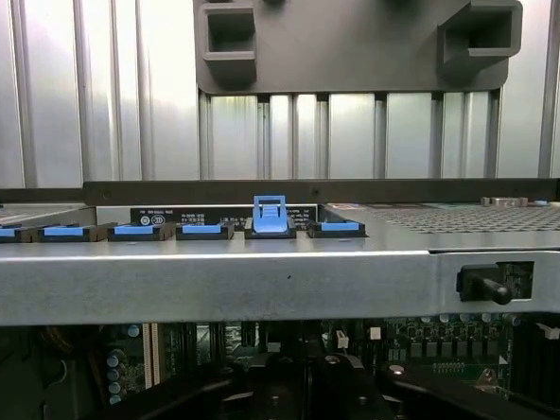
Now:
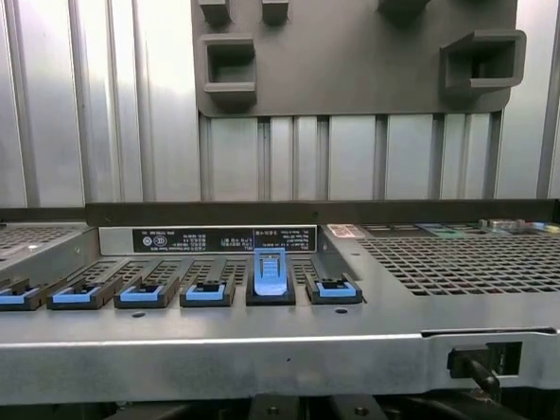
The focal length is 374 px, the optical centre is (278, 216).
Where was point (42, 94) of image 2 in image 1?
[42, 74]
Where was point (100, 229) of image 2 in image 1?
[98, 208]
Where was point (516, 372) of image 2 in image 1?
[529, 295]
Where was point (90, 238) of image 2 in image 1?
[87, 216]
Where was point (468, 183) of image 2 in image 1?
[469, 163]
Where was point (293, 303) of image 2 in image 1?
[294, 237]
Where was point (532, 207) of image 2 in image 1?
[534, 186]
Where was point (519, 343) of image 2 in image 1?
[531, 263]
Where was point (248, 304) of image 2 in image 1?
[247, 238]
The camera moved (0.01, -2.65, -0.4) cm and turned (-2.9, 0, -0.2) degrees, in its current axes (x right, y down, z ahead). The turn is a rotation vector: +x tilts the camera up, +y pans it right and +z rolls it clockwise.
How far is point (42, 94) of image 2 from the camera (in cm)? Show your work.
Same point in image 1: (42, 74)
Lens distortion: small
With the camera's turn undone = (42, 74) rotated by (2.9, 0, 0.2) degrees = (38, 51)
Disparity in y = 51 - 94 = -43 px
Pixels from centre = 51 - 216 = -165 px
Depth = (focal length · move down - pixels from centre · move ahead) / disparity = (374 · (-2.65) - (-165) · (-0.4)) / (-43) = (-991.1 - 66) / (-43) = -1057.1 / (-43) = 24.6 cm
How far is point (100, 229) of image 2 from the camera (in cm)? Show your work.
Same point in image 1: (98, 208)
Lens distortion: small
With the camera's turn undone = (98, 208) rotated by (2.9, 0, 0.2) degrees = (98, 188)
Disparity in y = 188 - 229 = -41 px
Pixels from centre = 188 - 216 = -28 px
Depth = (focal length · move down - pixels from centre · move ahead) / disparity = (374 · (-2.65) - (-28) · (-0.4)) / (-41) = (-991.1 - 11.2) / (-41) = -1002.3 / (-41) = 24.4 cm
